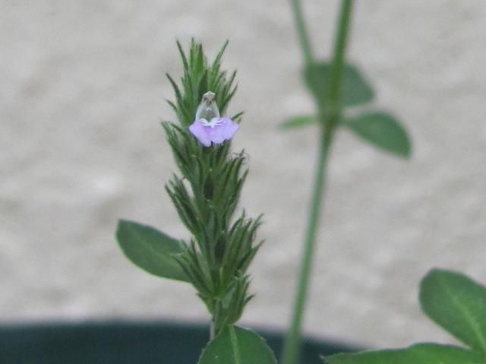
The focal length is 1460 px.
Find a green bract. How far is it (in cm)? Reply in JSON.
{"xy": [201, 200], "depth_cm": 22.0}
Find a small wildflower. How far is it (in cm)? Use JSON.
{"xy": [212, 123], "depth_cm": 20.9}
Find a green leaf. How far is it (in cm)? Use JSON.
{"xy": [150, 249], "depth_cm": 24.5}
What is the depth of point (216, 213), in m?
0.219
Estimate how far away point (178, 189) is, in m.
0.222
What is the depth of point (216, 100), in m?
0.217
